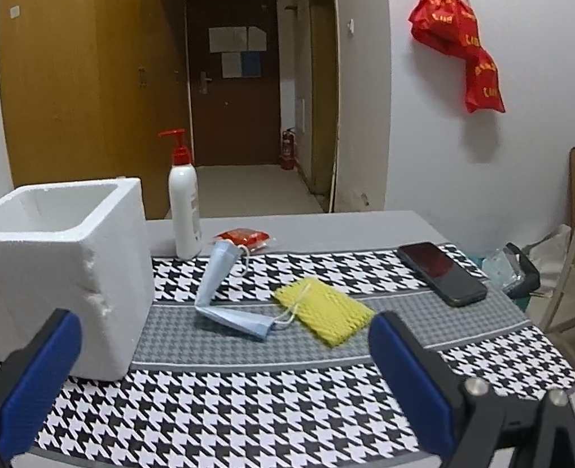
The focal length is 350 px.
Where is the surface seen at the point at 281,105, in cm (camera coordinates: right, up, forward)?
(-3.3, 147.2, 380.6)

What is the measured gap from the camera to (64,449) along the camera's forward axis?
0.684 ft

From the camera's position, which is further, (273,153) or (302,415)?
(273,153)

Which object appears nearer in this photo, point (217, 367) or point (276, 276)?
point (217, 367)

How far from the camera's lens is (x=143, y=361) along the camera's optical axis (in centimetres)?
32.5

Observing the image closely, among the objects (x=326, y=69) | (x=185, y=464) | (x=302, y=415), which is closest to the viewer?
(x=185, y=464)

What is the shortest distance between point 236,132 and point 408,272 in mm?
3663

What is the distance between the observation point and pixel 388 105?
4.551 feet

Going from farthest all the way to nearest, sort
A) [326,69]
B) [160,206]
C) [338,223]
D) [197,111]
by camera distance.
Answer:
1. [197,111]
2. [326,69]
3. [160,206]
4. [338,223]

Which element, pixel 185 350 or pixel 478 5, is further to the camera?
pixel 478 5

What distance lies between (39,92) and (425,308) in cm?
171.5

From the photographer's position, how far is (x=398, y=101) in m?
1.346

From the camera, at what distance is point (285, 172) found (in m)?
3.832

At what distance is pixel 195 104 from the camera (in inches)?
144.38

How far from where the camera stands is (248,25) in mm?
3364

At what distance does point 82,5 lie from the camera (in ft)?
3.535

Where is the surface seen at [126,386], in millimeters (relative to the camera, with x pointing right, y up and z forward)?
(-151, -154, 290)

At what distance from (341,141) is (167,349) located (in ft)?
6.474

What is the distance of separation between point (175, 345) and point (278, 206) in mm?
2548

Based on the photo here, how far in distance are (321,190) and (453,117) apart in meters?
1.769

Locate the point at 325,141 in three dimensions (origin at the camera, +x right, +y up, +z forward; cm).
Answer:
(34.5, 78.4, 290.3)

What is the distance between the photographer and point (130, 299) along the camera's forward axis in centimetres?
32.7

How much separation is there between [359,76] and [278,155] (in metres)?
2.420
